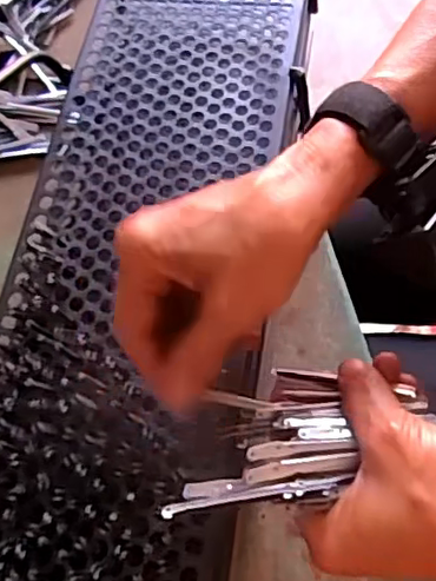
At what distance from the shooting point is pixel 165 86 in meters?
0.425

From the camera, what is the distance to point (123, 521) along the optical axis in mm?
347

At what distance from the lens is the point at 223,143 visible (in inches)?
15.86

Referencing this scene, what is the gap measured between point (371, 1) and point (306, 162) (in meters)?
1.039

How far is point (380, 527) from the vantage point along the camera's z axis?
0.895 ft

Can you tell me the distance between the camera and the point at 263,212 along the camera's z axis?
27.2cm

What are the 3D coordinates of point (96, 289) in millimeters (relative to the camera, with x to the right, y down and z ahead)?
(-66, -3, 390)

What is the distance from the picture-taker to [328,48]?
1130 mm

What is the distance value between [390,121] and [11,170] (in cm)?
31.5

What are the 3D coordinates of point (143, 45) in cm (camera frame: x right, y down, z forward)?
(-5.0, -16.3, 43.6)

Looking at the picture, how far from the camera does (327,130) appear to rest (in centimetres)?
28.6

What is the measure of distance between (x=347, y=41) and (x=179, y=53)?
31.26 inches

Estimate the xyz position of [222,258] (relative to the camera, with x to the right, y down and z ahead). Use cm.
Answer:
(0.2, -1.4, 27.4)

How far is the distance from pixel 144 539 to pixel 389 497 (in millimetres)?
127

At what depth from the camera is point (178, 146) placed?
1.335 feet

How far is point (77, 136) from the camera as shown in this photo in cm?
42.3

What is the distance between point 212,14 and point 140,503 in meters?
0.299

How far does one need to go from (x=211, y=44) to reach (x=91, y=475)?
0.265 m
